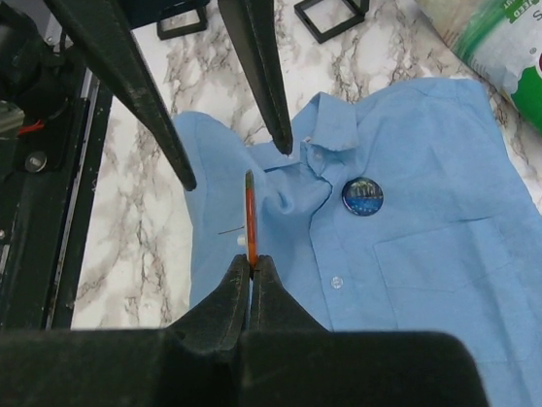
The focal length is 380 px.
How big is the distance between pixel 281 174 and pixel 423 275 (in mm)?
167

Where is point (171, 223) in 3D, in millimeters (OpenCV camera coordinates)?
(-117, 24, 446)

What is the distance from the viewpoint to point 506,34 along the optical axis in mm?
400

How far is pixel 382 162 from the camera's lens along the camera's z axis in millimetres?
415

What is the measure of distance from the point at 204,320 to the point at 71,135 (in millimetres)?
504

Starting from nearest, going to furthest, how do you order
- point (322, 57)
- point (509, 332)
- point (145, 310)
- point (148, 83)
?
1. point (148, 83)
2. point (509, 332)
3. point (145, 310)
4. point (322, 57)

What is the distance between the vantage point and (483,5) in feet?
1.368

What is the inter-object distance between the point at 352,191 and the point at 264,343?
1.261 feet

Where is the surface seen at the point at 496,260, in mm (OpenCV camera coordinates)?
(206, 52, 344)

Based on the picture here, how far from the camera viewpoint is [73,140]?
505 mm

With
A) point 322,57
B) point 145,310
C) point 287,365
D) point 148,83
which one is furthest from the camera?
point 322,57

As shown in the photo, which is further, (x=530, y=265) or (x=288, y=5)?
(x=288, y=5)

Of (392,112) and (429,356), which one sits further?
(392,112)

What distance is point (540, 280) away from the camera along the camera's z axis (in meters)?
0.325

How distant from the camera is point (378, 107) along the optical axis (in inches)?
16.56

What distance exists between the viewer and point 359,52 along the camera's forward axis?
491 millimetres

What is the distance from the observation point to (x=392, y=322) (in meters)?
0.353

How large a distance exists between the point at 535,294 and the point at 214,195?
0.300 metres

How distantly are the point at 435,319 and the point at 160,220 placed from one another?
312 millimetres

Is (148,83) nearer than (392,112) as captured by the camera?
Yes

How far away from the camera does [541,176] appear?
0.407 meters

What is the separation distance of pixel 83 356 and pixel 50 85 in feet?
1.788

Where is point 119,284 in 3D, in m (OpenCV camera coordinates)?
(-0.172, 0.092, 0.430)
